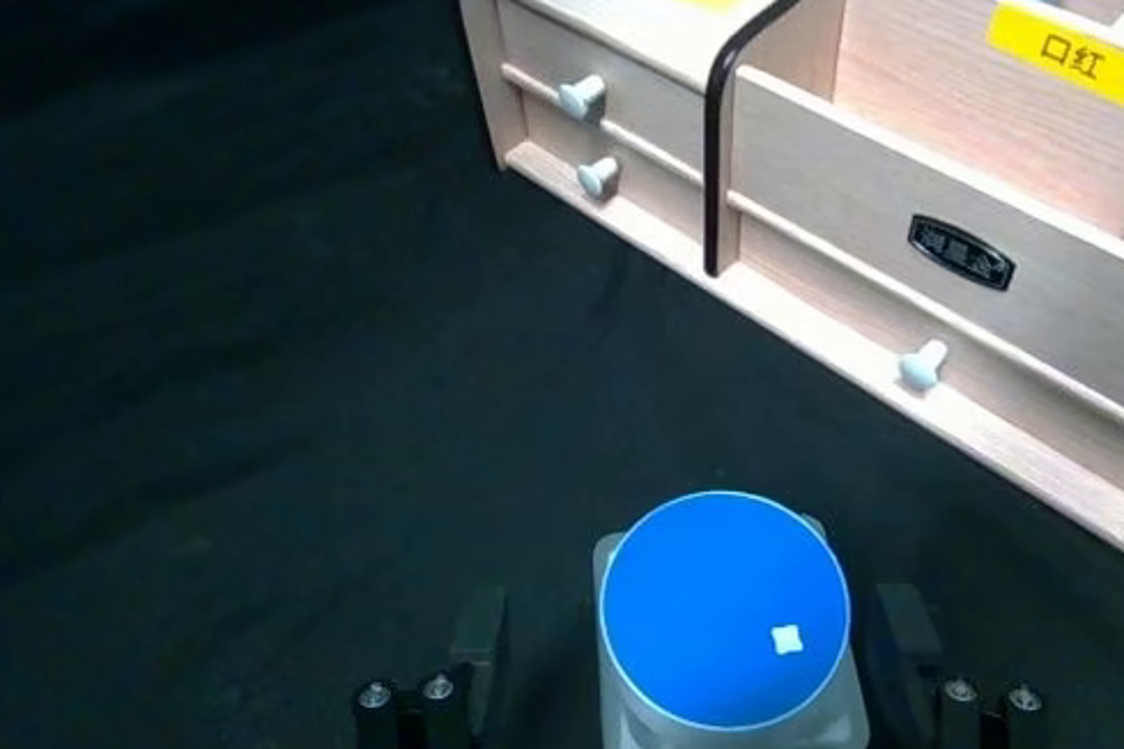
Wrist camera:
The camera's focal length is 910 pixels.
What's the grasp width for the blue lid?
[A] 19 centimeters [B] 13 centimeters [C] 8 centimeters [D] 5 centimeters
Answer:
[D] 5 centimeters
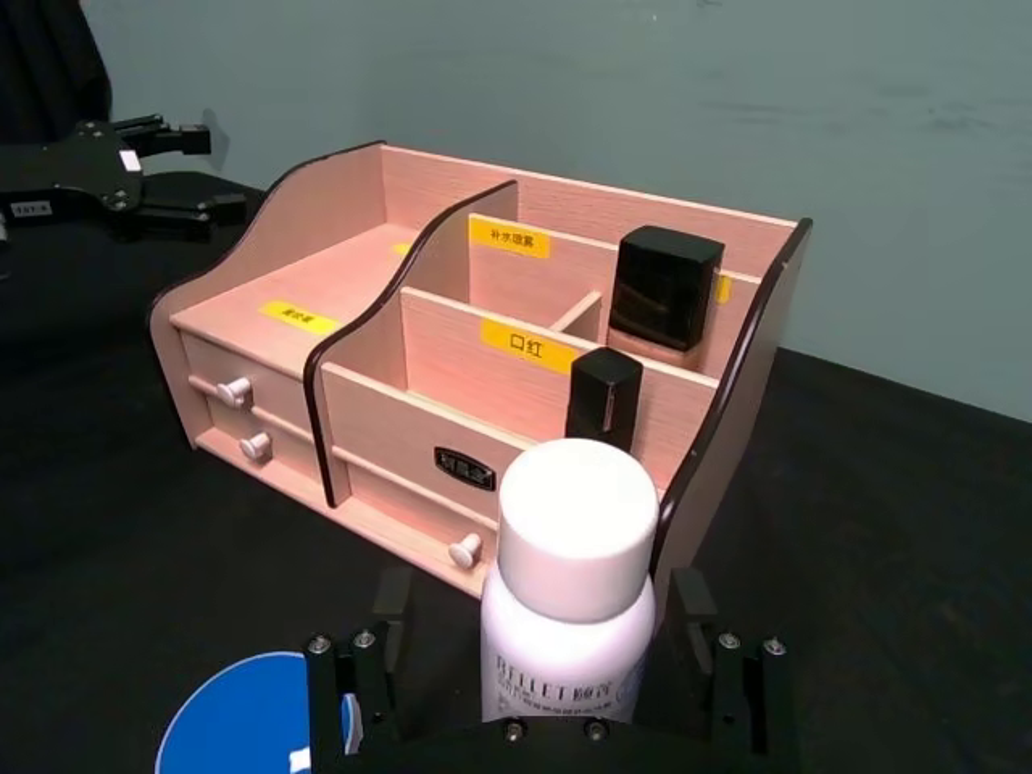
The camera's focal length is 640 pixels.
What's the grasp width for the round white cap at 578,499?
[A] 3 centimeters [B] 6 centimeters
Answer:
[A] 3 centimeters
